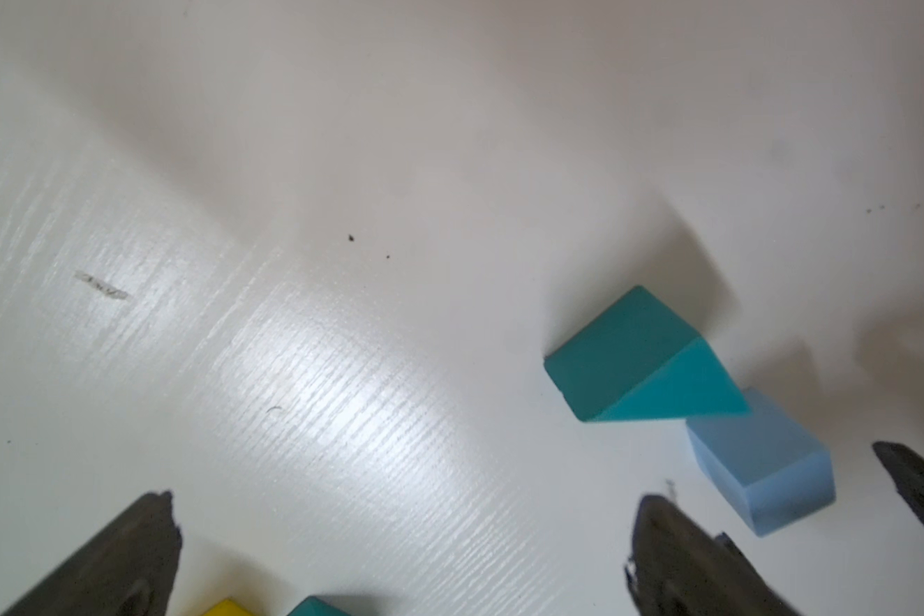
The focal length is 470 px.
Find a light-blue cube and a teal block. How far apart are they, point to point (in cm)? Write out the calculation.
Light-blue cube: pixel (765, 463), depth ≈ 14.8 cm
Teal block: pixel (636, 367), depth ≈ 13.6 cm
Difference in the image plane ≈ 5.7 cm
Depth difference = 14.8 − 13.6 = 1.2 cm
Distance = √(difference in the image plane² + depth difference²) = √(5.7² + 1.2²) = 5.8 cm
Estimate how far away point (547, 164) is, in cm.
13.5
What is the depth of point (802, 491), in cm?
15.0
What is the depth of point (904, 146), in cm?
14.7
